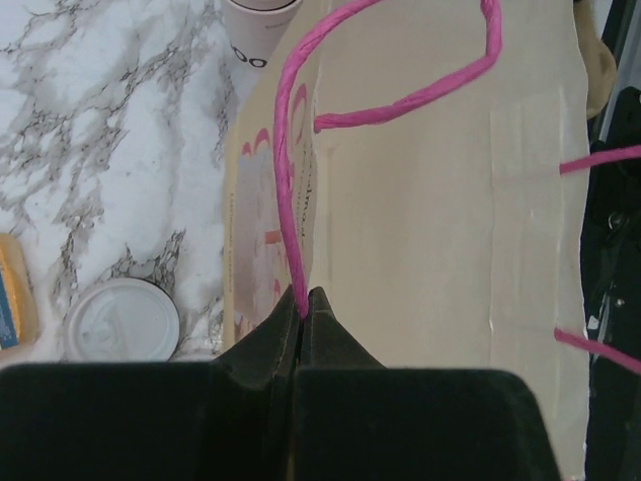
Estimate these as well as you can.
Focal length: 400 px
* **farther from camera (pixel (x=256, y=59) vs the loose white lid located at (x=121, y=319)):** Pixel (x=256, y=59)
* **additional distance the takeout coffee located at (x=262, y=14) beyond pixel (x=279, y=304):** 9 inches
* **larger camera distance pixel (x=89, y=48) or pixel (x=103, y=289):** Pixel (x=89, y=48)
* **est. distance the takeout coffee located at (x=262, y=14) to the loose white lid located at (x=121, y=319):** 12 inches
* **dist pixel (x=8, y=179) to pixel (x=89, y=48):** 6 inches
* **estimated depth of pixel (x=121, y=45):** 17 inches
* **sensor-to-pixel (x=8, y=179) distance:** 15 inches
